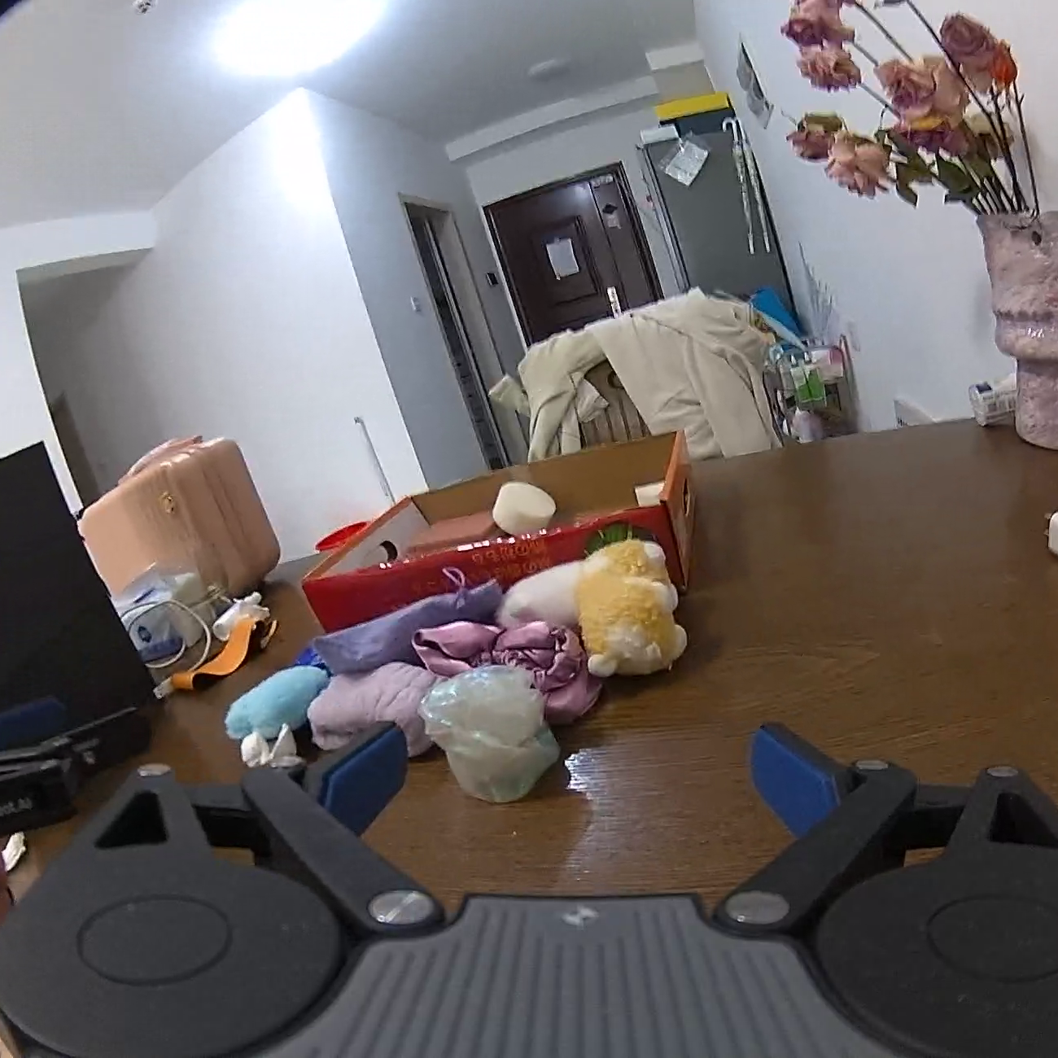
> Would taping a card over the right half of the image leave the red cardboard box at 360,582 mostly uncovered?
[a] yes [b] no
a
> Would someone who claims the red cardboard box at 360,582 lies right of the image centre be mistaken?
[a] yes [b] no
a
